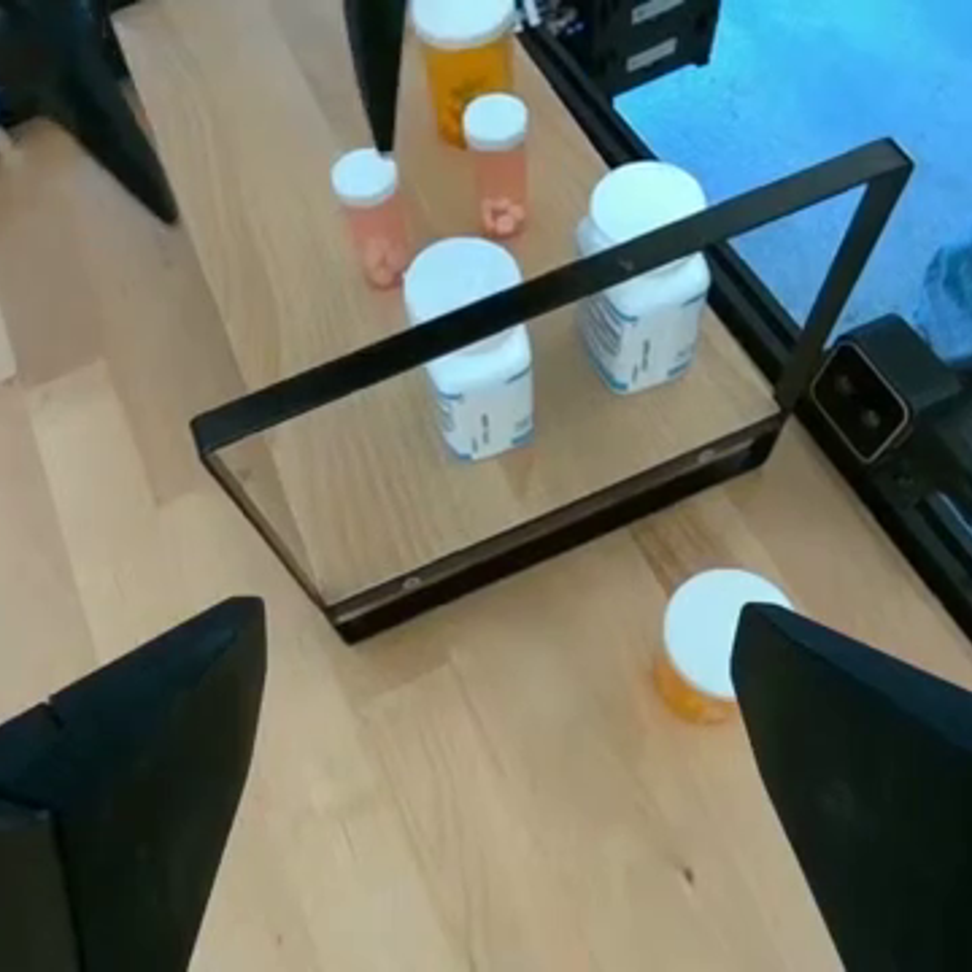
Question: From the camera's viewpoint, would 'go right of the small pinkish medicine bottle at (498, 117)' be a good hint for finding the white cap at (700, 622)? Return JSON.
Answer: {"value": "yes"}

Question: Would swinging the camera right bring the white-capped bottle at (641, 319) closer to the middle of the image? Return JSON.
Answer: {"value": "yes"}

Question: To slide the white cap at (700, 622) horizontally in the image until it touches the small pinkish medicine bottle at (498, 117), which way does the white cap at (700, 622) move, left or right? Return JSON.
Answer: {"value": "left"}

